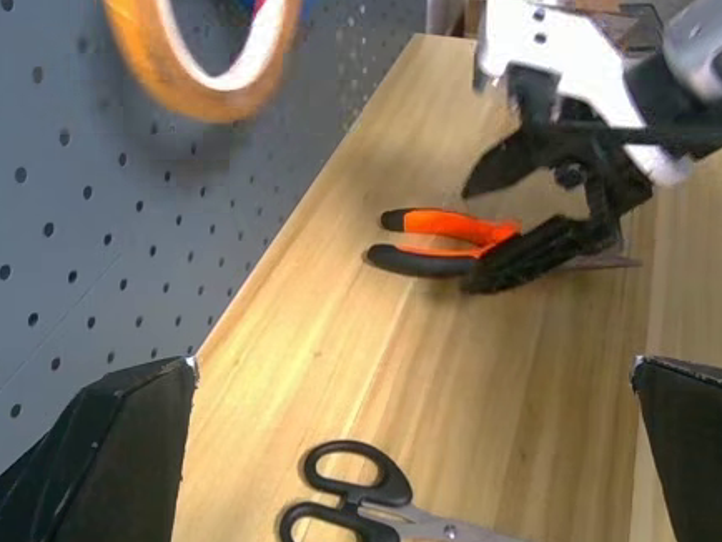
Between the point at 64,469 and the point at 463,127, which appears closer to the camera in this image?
the point at 64,469

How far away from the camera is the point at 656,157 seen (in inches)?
11.13

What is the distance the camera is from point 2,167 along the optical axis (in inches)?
8.56

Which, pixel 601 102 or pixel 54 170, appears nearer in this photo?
pixel 54 170

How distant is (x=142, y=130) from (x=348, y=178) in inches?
8.32

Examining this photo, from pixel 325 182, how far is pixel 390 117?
99mm

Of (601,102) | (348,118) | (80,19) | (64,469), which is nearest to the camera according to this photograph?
(64,469)

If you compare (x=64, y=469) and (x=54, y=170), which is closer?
(x=64, y=469)

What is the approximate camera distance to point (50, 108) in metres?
0.233

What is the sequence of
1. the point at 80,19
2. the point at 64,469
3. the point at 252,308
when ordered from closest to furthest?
the point at 64,469
the point at 80,19
the point at 252,308

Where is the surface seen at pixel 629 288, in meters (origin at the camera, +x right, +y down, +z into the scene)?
(0.161, 0.011, 0.389)

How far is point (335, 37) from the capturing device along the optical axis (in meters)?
0.461

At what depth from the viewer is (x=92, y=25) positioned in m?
0.244

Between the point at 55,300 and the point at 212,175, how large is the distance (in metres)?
0.119

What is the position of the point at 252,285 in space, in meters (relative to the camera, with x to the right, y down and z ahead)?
(-0.067, 0.010, 0.398)

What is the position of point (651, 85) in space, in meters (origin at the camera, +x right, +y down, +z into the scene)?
(0.123, -0.079, 0.280)

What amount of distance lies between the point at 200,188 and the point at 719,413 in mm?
291

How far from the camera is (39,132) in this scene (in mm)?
230

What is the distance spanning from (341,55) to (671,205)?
0.254 metres

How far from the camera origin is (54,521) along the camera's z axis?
60 mm

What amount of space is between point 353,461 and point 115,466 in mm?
247

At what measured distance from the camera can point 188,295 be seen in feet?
1.133

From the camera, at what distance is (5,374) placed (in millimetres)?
234
